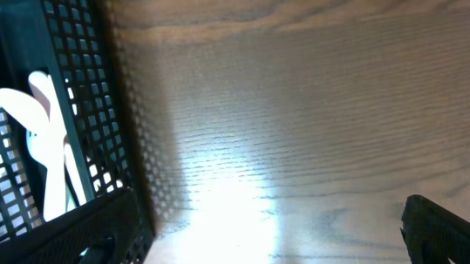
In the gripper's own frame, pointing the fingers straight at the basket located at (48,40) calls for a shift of 14.3 cm left and 3.7 cm up.
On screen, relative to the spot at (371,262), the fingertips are higher.
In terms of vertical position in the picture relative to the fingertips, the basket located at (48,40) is further up.
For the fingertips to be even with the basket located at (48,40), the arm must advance 11.2 cm.
